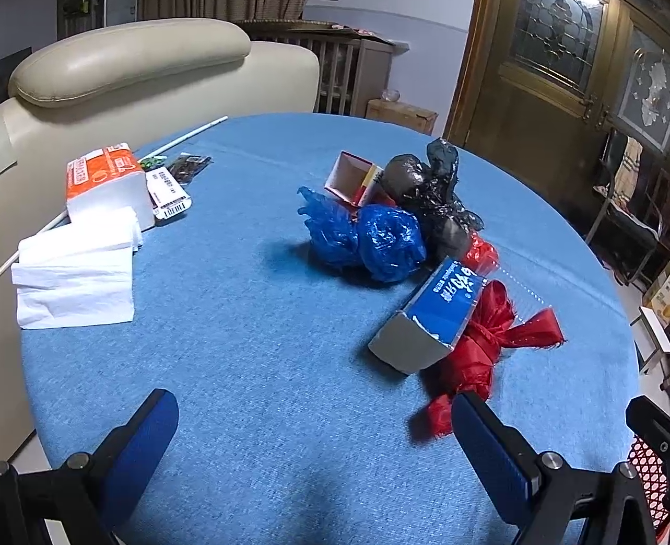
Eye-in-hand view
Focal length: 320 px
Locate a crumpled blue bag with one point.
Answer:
(365,239)
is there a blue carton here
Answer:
Yes
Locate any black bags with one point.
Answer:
(433,192)
